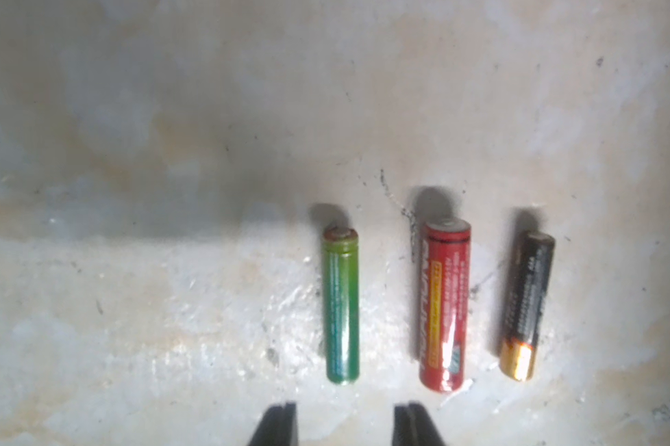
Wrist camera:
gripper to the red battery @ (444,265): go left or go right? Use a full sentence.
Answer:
For alignment with the red battery @ (444,265), the direction of travel is right.
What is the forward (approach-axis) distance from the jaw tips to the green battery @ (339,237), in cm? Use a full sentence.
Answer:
The forward offset of the green battery @ (339,237) from the gripper's fingertips along the gripper's axis is 4.3 cm.
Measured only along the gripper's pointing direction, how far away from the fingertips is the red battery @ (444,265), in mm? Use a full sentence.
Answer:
To be level with the red battery @ (444,265), the gripper must still advance 40 mm.
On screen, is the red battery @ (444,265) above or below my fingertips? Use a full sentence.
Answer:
In the frame, the red battery @ (444,265) is above the fingertips.
